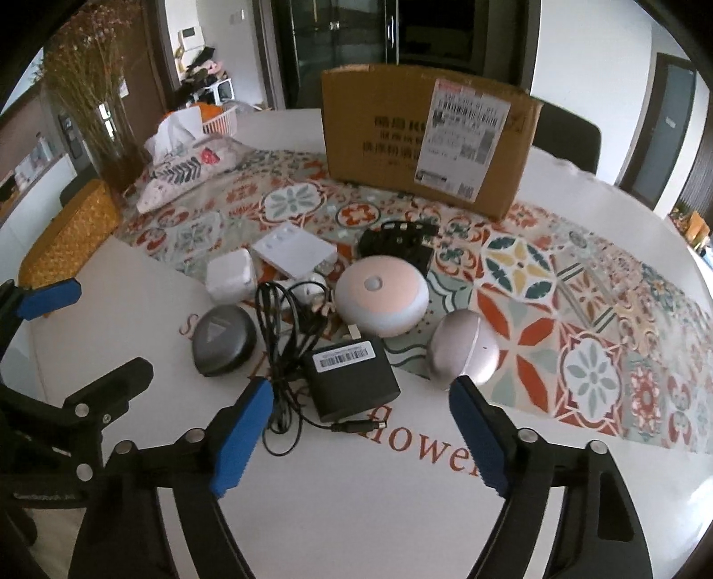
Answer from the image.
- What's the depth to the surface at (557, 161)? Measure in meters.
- 0.422 m.
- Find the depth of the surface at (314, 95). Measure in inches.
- 55.1 in.
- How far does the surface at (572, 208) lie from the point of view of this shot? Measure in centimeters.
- 31.7 cm.
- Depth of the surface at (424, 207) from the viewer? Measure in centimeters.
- 30.1 cm.
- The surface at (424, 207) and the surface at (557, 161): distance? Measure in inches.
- 16.8 in.
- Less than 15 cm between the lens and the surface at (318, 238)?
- No.
